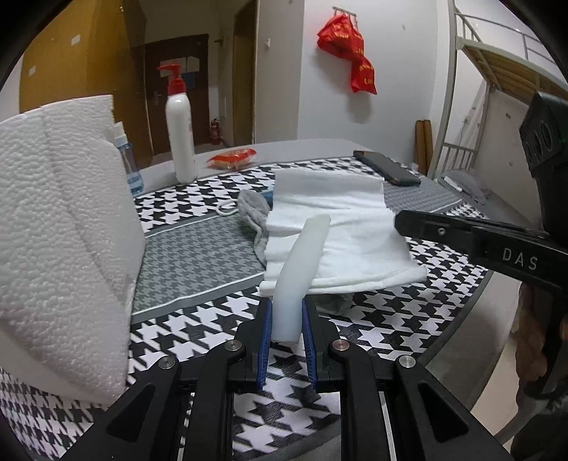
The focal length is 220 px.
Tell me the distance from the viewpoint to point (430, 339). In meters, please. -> 0.131m
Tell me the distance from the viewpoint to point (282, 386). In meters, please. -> 0.112m
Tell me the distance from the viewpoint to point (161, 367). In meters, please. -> 0.060m
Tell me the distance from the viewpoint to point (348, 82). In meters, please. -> 1.142m
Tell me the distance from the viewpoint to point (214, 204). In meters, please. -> 0.265m
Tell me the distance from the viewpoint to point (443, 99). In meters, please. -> 1.400m
